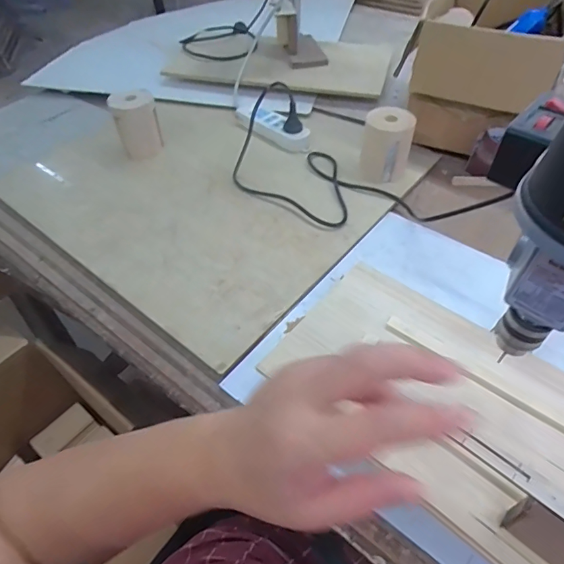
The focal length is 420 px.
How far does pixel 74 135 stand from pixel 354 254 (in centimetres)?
70.7

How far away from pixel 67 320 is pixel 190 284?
13.79 inches

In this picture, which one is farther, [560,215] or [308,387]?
[560,215]

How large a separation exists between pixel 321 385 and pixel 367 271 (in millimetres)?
397

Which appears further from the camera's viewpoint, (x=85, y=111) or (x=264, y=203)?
(x=85, y=111)

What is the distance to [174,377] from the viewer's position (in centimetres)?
52.6

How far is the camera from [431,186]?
72.8 centimetres

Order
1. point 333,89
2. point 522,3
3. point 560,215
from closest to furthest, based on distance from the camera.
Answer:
point 560,215
point 522,3
point 333,89

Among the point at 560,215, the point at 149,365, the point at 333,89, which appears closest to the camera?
the point at 560,215

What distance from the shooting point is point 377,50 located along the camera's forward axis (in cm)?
97.0

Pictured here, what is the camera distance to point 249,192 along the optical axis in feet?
2.312

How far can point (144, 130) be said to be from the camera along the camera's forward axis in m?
0.749

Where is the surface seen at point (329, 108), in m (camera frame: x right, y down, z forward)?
(0.099, -0.361, 0.878)

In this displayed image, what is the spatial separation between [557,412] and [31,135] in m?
0.983

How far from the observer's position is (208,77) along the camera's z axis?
38.75 inches

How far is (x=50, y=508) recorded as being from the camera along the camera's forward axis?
25.3 cm

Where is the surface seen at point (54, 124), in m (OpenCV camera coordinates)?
(-0.489, -0.337, 0.902)

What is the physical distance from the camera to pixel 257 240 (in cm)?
62.7

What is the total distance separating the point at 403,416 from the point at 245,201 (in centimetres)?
55.1

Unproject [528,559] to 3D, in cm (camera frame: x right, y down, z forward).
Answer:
(20.2, 22.7, 34.8)

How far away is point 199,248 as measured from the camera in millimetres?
621

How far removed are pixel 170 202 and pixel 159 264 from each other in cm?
12.7

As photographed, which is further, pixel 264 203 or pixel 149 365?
pixel 264 203
